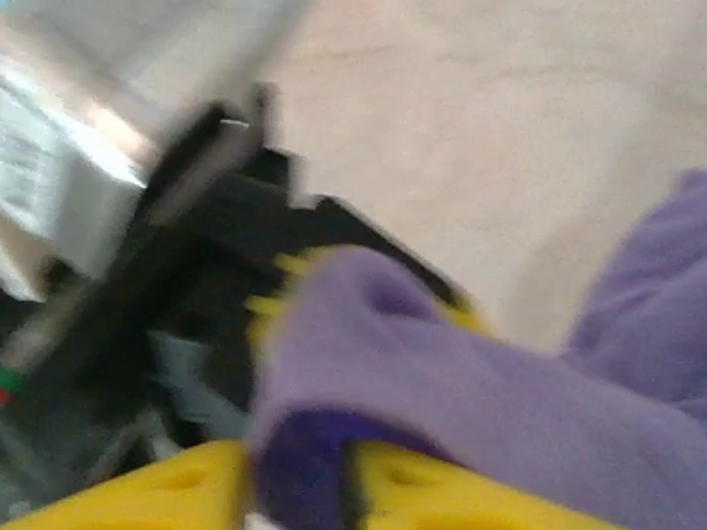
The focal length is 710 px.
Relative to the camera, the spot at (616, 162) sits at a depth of 39.4 cm.
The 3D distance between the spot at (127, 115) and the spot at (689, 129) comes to 36.7 cm.
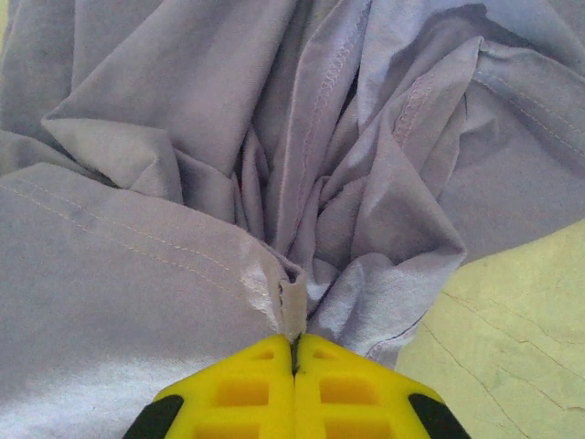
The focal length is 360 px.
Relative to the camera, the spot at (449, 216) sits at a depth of 16.1 cm.
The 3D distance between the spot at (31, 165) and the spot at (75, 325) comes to 7.6 cm.
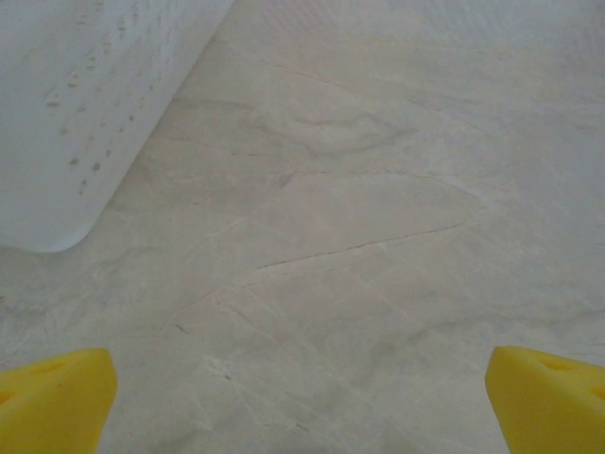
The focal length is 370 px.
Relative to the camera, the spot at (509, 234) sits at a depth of 17.7 cm.
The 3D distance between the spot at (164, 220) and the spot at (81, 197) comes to 4.2 cm.
